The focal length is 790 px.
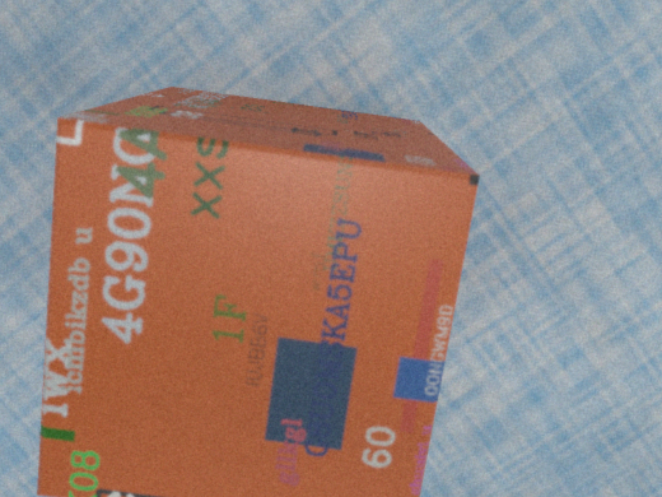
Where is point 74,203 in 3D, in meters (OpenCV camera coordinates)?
(-0.037, -0.007, 0.114)

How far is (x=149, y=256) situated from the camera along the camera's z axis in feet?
0.381

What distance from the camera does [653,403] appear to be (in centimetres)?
21.2

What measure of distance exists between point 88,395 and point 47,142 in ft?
0.309

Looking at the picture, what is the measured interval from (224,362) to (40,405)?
0.376 feet

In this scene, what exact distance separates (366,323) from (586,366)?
0.367ft

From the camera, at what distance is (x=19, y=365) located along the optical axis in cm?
21.0

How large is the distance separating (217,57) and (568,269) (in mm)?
103

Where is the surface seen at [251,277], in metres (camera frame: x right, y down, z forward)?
(-0.012, 0.004, 0.117)

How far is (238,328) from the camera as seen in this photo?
0.119 meters

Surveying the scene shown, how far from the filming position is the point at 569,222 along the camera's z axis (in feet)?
0.656

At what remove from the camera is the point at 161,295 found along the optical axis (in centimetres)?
11.8

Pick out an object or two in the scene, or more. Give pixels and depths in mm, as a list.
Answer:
- box (250, 310): 118 mm

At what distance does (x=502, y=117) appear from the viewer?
19.3 centimetres

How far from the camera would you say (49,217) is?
0.200m
